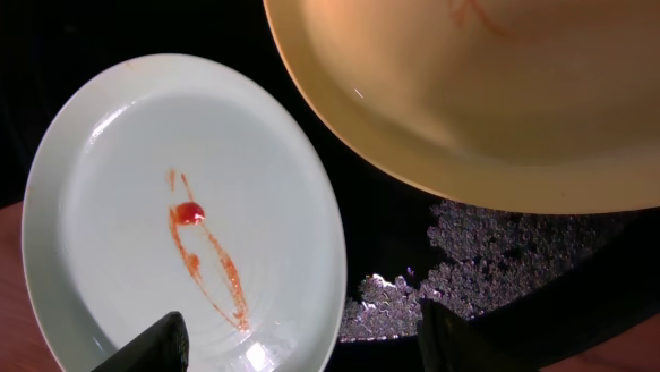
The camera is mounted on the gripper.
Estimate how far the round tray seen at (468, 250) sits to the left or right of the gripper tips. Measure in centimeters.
Right by 6.9 cm.

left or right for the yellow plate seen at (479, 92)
Right.

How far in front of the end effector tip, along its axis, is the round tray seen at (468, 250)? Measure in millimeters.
Approximately 53 mm.

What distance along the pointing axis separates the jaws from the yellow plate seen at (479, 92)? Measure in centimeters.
Approximately 6.2 cm.

